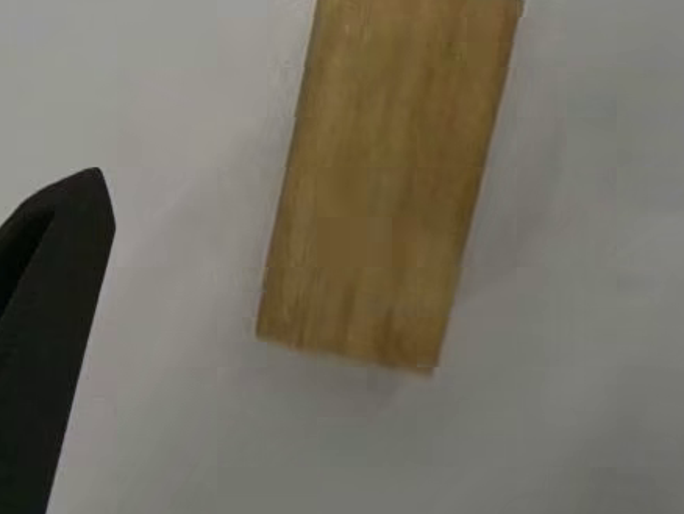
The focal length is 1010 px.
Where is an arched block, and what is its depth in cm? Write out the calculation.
Location: (389, 163)
Endpoints: (289, 145), (482, 185)
Span in pixels = √((482 − 289)² + (185 − 145)²) = 197 px
Physical span ≈ 3.0 cm
Distance = focal length × physical span ÷ span in pixels = 1010 × 3.0 ÷ 197 = 15.4 cm
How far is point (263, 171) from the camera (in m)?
0.185
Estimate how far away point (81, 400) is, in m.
0.197
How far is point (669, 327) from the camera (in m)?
0.191
